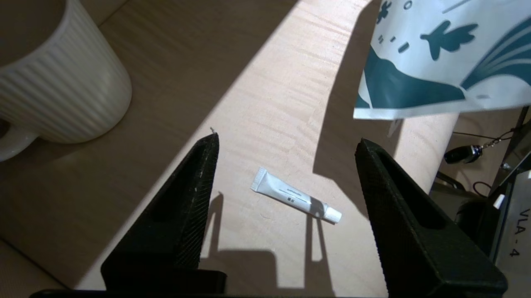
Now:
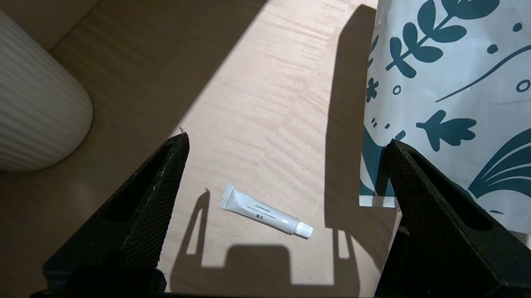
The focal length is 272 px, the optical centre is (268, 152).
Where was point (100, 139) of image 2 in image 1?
[138, 118]
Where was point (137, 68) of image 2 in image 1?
[174, 53]
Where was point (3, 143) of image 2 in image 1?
[59, 112]
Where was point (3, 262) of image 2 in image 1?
[46, 226]
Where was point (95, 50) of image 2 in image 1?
[134, 34]
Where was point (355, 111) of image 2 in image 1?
hidden
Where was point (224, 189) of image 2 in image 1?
[257, 172]
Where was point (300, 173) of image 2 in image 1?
[328, 162]
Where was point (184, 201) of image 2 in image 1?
[217, 181]
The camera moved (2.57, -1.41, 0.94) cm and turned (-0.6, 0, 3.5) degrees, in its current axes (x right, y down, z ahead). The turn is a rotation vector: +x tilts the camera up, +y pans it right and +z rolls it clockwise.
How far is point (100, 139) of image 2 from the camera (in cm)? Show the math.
In image 1: (138, 118)
Lens distortion: small
Corrected for the turn = (138, 118) rotated by (0.6, 0, -3.5) degrees = (136, 123)
Shift in x = 136 - 100 = 36 px
Pixels from centre = 136 - 268 = -132 px
Depth = (focal length * move right - pixels from centre * move ahead) / shift = (272 * 2.57 - (-132) * 0.94) / 36 = (699.04 - (-124.08)) / 36 = 823.12 / 36 = 22.9 cm
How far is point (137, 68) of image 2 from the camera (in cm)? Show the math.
In image 1: (174, 53)
Lens distortion: small
Corrected for the turn = (174, 53) rotated by (0.6, 0, -3.5) degrees = (168, 56)
Shift in x = 168 - 137 = 31 px
Pixels from centre = 168 - 268 = -100 px
Depth = (focal length * move right - pixels from centre * move ahead) / shift = (272 * 2.57 - (-100) * 0.94) / 31 = (699.04 - (-94)) / 31 = 793.04 / 31 = 25.6 cm
